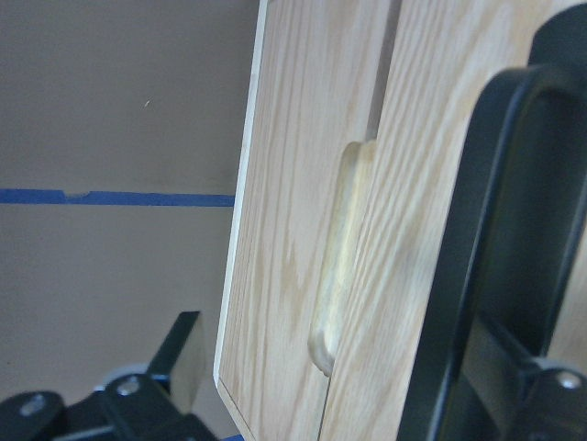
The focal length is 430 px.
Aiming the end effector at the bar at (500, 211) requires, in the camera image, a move up.
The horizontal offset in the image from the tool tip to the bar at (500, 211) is 0.044 meters right.
